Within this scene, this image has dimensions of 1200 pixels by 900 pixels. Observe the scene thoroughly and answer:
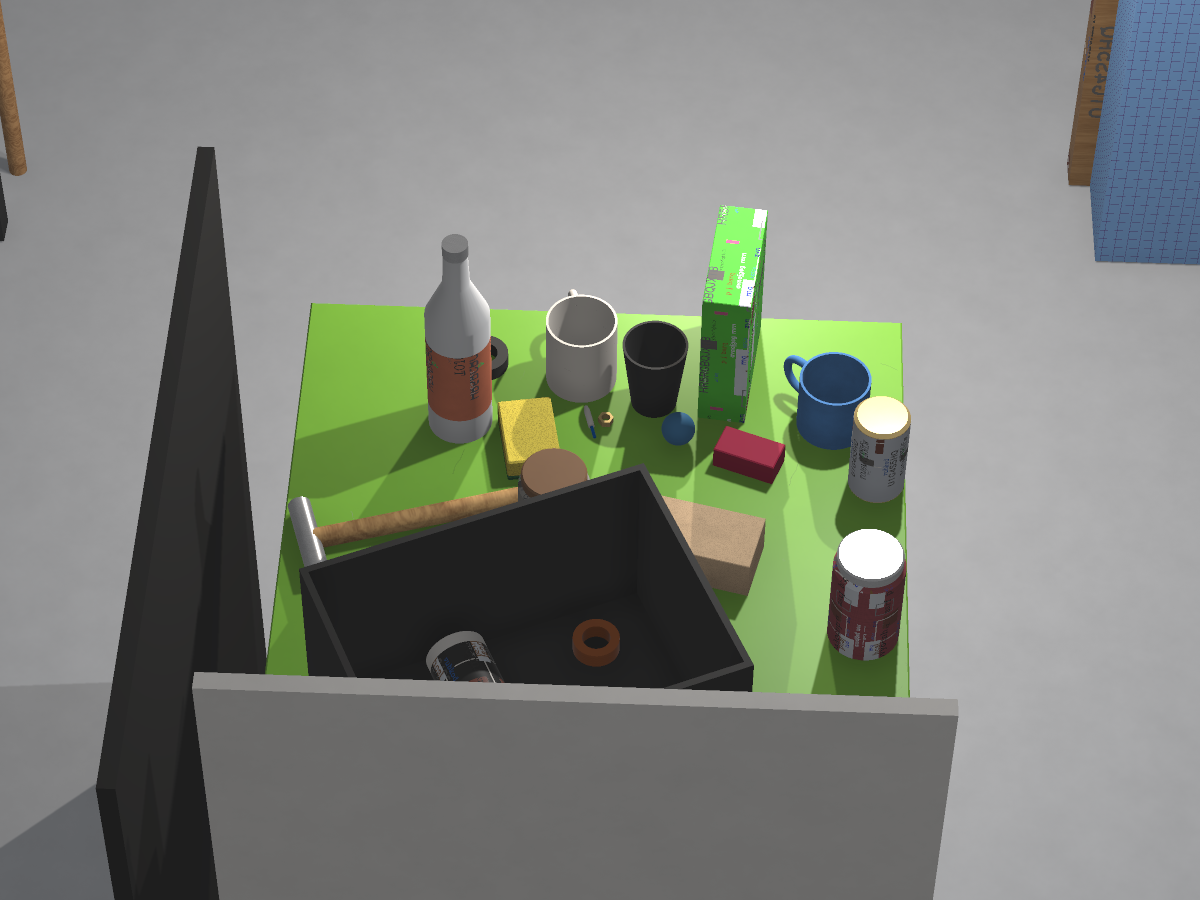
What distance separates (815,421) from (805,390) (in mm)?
42

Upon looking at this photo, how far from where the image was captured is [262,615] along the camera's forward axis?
16.680ft

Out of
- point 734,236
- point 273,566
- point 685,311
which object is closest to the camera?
point 734,236

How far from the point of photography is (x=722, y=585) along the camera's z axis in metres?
4.117

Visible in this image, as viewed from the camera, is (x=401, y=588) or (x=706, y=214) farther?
(x=706, y=214)

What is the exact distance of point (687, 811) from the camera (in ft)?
11.886

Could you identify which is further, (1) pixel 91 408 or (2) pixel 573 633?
(1) pixel 91 408

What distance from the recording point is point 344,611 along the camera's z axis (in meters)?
3.930

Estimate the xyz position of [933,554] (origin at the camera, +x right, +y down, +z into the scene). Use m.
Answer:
(0.478, 0.150, 5.166)

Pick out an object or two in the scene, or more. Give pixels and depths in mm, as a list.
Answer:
- bottle (458, 351): 4143 mm

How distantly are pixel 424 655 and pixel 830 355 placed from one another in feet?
2.030

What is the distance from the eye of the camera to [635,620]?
409.1 cm

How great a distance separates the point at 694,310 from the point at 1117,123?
69.4 centimetres

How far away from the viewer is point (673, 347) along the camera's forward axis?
168.29 inches

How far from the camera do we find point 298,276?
5513 mm

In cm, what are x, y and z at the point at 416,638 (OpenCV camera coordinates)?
(-20.4, 21.0, 401.6)

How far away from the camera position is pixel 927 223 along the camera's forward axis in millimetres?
5597

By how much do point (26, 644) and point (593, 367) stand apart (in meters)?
1.175
